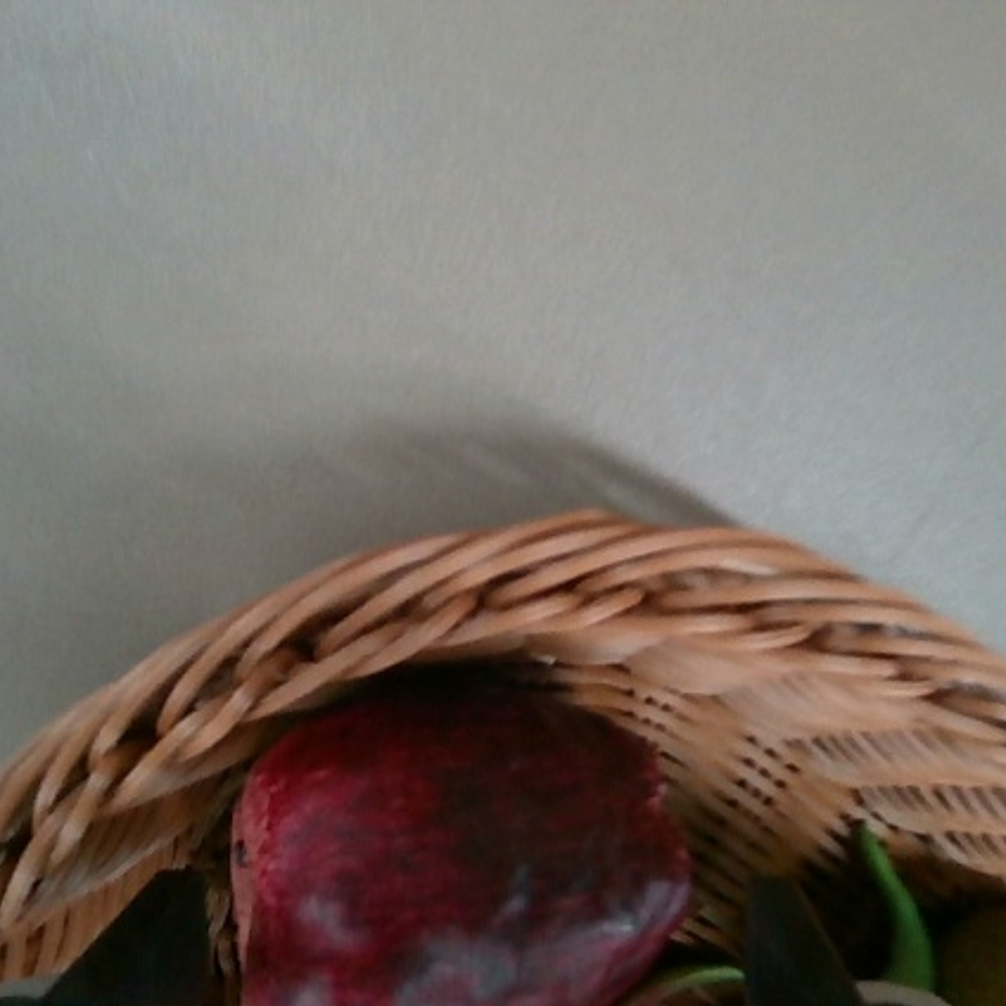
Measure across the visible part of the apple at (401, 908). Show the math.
Physical span: about 7.7 cm
Endpoints: (235, 919), (692, 891)
Apparent span = sqrt((692 - 235)^2 + (919 - 891)^2) = 458 px
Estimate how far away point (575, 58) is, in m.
0.173
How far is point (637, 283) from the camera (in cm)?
18.6
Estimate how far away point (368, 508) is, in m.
0.191
